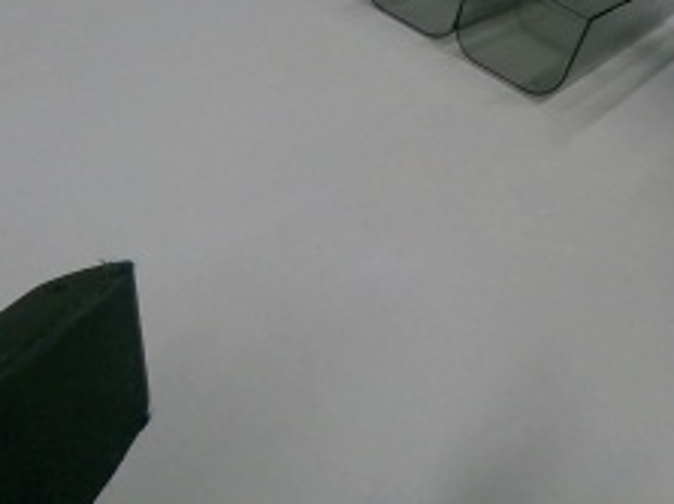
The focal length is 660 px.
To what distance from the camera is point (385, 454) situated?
0.17m

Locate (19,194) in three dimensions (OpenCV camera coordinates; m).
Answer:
(-0.096, -0.018, 0.211)

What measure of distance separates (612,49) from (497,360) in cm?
22.7

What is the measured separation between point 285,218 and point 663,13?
29.1cm

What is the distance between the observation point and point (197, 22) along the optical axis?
0.980 feet

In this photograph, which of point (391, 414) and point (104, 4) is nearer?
point (391, 414)

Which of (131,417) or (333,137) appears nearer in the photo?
(131,417)

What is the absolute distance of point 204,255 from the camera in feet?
0.68

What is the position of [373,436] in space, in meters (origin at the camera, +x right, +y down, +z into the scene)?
(0.010, 0.048, 0.172)

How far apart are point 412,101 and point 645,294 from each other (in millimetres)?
128

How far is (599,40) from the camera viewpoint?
0.30 metres

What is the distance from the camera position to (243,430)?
0.17m

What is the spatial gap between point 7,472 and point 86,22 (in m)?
0.26

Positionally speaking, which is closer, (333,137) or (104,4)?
(333,137)

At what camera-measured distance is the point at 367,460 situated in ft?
0.55

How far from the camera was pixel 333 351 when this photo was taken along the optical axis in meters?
0.19

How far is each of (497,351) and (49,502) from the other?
0.484 ft

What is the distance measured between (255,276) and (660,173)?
0.19m

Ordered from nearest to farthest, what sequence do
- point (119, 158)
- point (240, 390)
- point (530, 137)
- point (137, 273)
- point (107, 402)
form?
point (107, 402) < point (240, 390) < point (137, 273) < point (119, 158) < point (530, 137)

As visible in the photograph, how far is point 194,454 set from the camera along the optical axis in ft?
0.53

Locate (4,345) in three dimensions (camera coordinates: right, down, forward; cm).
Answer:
(-3.3, 0.9, 7.0)

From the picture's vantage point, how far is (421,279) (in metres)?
0.21

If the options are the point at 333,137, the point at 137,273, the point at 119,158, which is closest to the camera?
the point at 137,273
